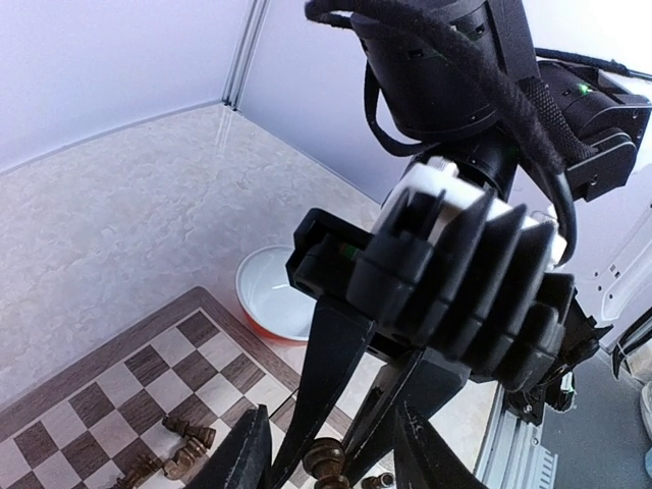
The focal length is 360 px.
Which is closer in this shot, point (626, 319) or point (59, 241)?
point (59, 241)

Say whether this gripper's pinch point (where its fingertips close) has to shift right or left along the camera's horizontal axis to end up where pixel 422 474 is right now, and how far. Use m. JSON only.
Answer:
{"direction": "right", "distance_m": 0.020}

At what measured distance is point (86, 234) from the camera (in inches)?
14.22

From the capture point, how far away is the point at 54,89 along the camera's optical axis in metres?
0.395

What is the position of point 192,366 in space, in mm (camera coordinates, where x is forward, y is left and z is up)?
(286, 118, -105)

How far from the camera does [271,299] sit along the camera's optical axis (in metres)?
0.379

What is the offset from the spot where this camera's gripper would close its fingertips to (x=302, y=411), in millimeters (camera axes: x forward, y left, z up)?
(20, 10, -6)

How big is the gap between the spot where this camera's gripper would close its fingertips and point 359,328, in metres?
0.032

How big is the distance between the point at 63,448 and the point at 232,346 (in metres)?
0.179

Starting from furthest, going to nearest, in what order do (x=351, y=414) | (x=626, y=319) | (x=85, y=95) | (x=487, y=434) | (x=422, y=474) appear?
(x=626, y=319) → (x=85, y=95) → (x=487, y=434) → (x=351, y=414) → (x=422, y=474)

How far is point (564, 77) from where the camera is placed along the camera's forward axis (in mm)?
159

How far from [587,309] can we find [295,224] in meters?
0.411

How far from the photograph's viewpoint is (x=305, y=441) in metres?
0.111

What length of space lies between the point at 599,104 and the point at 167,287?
15.76 inches

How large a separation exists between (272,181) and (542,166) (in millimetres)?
530

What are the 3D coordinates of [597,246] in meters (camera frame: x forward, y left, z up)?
(0.538, -0.501, -0.002)

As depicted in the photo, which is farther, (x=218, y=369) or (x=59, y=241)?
(x=59, y=241)

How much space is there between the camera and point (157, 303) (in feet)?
1.125

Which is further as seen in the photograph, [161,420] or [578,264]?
[578,264]

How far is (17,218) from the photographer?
33.0 centimetres

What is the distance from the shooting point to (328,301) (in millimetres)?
118

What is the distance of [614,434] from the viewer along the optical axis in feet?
1.354

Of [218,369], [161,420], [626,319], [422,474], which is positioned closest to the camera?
[422,474]

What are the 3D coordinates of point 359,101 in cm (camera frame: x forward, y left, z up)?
(65.3, -6.1, 27.6)

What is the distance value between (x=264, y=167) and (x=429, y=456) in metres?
0.565

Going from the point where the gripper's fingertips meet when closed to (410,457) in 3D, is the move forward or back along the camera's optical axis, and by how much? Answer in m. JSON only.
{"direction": "back", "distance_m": 0.018}

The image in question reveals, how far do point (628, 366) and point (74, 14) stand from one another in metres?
1.198
